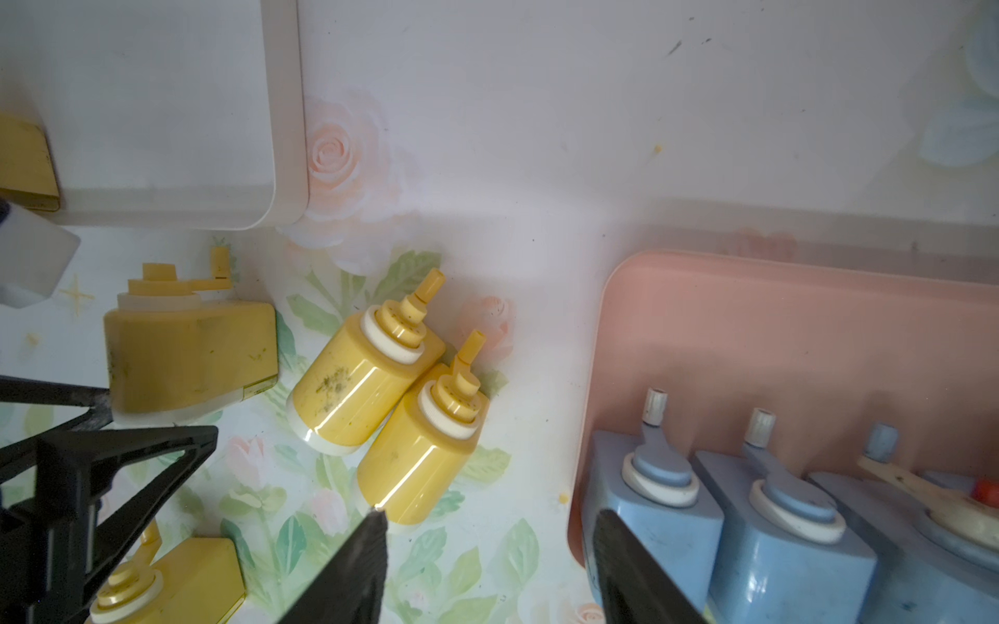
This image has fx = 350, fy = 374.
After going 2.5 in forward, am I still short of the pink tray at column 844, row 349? yes
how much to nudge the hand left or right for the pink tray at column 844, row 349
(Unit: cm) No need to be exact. right: 21
